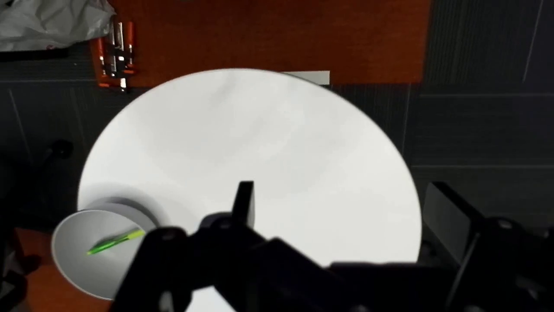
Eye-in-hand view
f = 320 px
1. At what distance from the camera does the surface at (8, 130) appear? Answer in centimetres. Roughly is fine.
138 cm, roughly.
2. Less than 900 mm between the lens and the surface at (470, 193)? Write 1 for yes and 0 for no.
0
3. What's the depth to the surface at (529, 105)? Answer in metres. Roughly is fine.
Depth: 1.32 m.
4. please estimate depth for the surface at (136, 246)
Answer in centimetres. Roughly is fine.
The camera is 57 cm from the surface at (136, 246).
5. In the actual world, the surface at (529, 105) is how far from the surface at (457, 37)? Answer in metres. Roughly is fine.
0.44 m
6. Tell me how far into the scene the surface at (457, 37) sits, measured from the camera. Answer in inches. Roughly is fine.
It's roughly 48 in from the lens.
